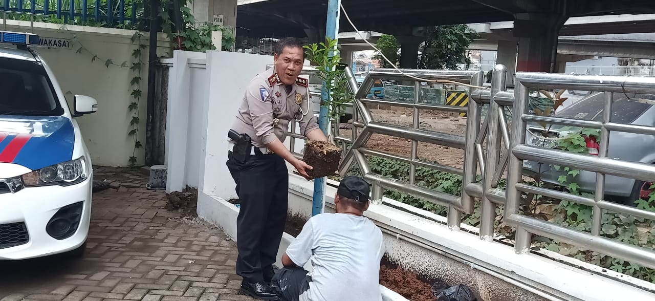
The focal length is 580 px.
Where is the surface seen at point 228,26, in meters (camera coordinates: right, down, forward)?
(-1.98, -2.48, 11.52)

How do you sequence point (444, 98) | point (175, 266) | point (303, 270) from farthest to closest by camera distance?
1. point (175, 266)
2. point (444, 98)
3. point (303, 270)

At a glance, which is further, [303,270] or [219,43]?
[219,43]

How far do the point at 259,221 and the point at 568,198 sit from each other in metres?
1.98

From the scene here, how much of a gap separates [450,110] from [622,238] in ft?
4.27

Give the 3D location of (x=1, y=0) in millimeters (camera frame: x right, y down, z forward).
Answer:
(-4903, -2253, 8664)

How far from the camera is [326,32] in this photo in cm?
366

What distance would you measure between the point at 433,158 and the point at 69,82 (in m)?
5.40

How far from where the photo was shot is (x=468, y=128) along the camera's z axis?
3656 millimetres

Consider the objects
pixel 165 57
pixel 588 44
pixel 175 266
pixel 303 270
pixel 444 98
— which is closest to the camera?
pixel 303 270

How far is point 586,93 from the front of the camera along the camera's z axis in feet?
21.4

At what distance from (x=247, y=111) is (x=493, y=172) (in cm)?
164

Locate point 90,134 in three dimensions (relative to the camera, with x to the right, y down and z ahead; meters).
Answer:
(-3.50, -0.23, 8.52)

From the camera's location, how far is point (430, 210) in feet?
16.1

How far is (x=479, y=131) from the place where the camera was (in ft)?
11.9

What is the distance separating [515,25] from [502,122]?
26415 millimetres

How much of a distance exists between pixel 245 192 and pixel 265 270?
0.62 meters

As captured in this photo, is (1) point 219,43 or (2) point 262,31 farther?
(2) point 262,31

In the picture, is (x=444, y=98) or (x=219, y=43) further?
(x=219, y=43)

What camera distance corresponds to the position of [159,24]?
8.62 meters

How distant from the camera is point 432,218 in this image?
4.08 meters

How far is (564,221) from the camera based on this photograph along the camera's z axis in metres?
3.80

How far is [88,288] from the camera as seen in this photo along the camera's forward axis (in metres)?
4.02
